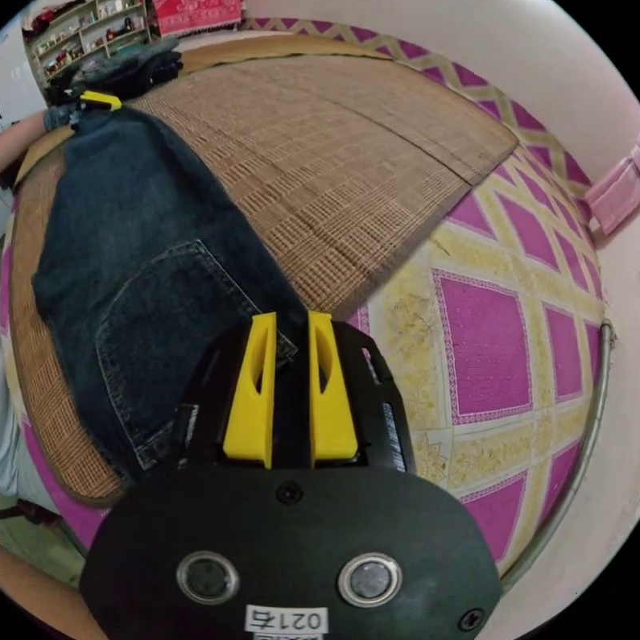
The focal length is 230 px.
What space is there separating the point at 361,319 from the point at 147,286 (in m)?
0.235

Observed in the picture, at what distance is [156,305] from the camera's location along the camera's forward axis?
7.69 inches

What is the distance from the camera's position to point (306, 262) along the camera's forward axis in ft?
0.799

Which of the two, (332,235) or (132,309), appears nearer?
(132,309)

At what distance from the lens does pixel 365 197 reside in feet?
0.961

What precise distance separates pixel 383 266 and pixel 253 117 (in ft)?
1.346

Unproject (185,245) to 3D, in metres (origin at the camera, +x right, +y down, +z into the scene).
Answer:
(-0.152, -0.086, 0.221)

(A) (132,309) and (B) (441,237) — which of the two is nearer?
(A) (132,309)

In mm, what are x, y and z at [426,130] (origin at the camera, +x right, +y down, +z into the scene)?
(299, -500, 445)

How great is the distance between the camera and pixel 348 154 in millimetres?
327

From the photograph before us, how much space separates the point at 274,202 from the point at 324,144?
0.596ft

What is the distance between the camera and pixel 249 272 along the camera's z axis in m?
0.218

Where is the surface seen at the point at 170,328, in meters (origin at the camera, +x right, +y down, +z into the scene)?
(-0.145, 0.009, 0.191)

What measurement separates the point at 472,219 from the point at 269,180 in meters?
0.362

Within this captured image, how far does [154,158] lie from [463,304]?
530 mm

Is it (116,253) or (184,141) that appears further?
(184,141)

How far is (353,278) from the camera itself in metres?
0.246

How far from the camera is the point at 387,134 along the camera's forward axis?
15.21 inches

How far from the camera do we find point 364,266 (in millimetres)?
252

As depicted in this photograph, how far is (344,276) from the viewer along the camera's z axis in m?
0.245

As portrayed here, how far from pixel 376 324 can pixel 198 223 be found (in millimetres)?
236
